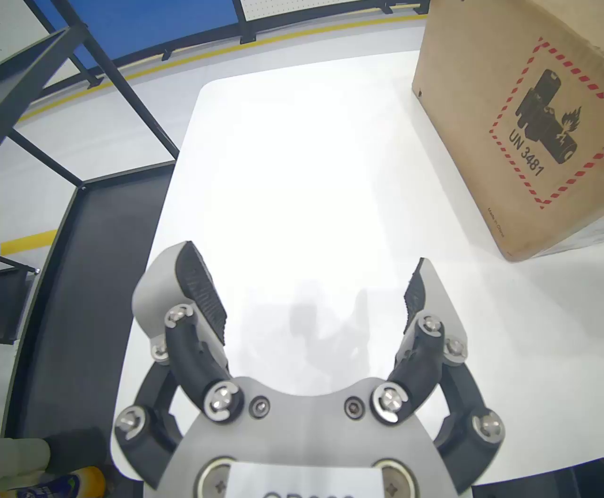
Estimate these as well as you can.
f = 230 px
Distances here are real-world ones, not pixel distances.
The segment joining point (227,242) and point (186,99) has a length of one hundred ninety centimetres.
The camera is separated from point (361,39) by one hundred sixty-one centimetres.
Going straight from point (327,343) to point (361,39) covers two hundred twenty-two centimetres.
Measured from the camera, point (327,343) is twenty-one centimetres away.
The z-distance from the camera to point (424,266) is eleven centimetres.
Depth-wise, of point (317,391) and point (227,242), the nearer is point (317,391).
